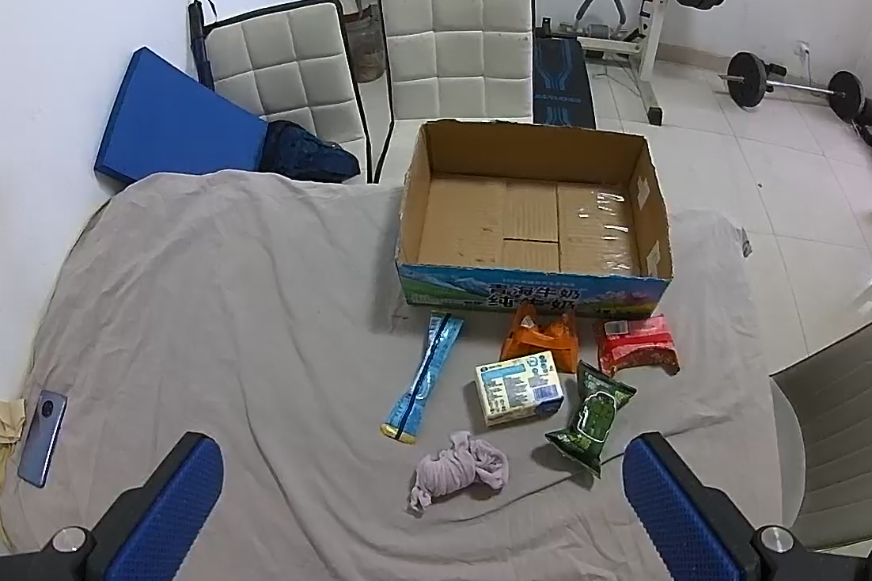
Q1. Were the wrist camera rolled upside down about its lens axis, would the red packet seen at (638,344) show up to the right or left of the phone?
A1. Left

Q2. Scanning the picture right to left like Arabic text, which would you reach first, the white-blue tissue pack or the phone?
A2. The white-blue tissue pack

